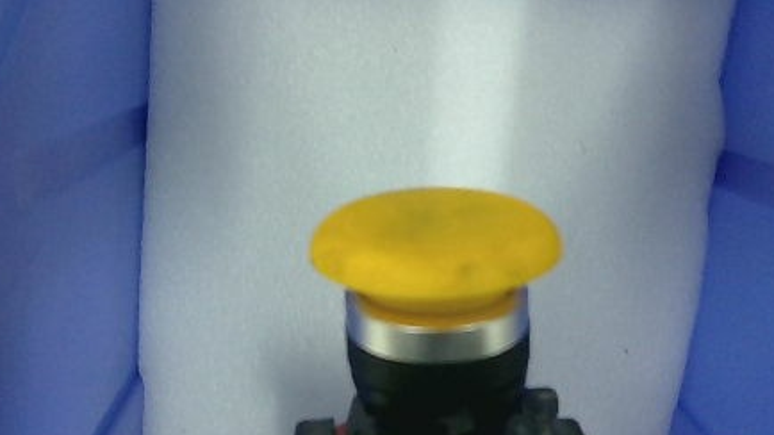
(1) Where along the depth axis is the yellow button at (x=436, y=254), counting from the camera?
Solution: About 13.3 centimetres.
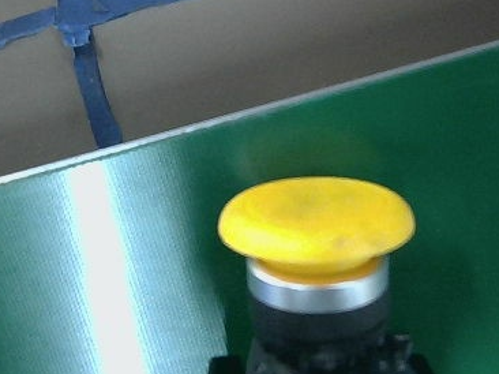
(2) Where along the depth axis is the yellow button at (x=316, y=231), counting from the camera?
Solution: About 13.4 centimetres.
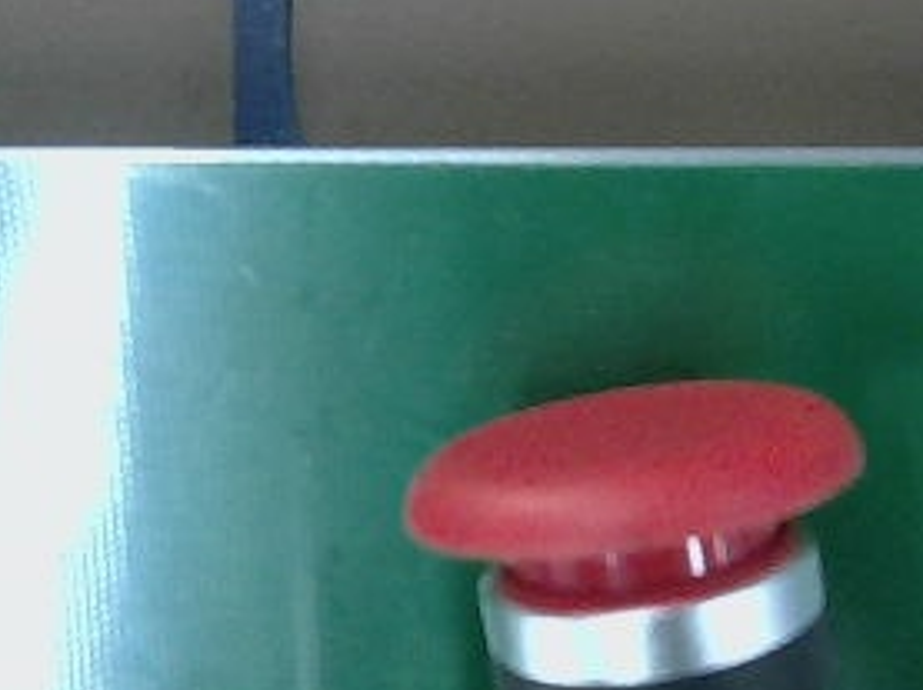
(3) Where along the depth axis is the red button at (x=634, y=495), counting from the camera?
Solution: About 13.0 centimetres.
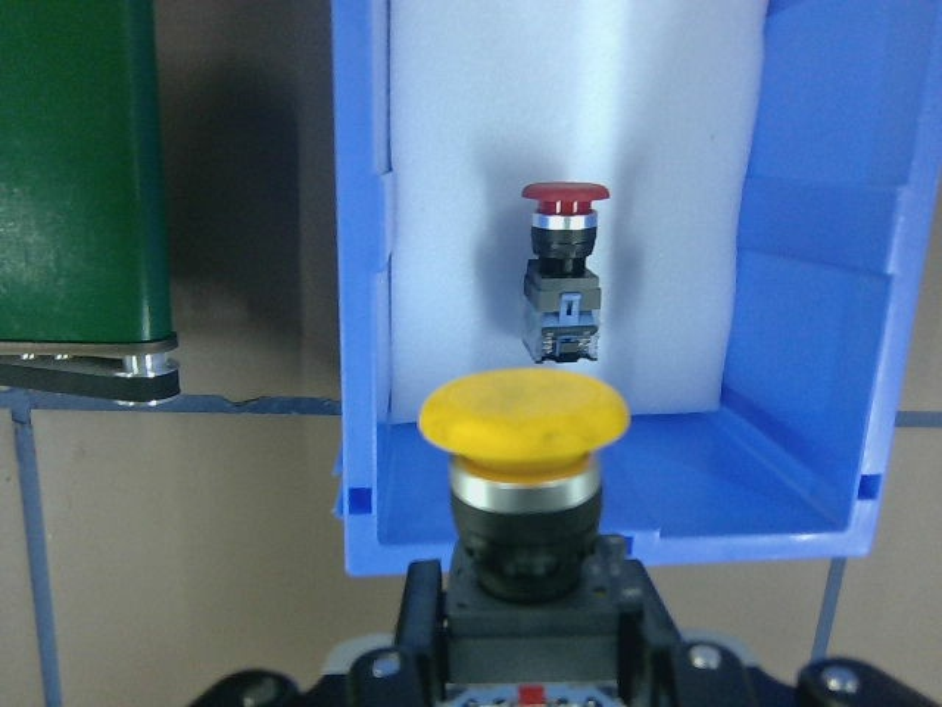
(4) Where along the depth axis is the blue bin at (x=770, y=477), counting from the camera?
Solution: About 31.7 centimetres.
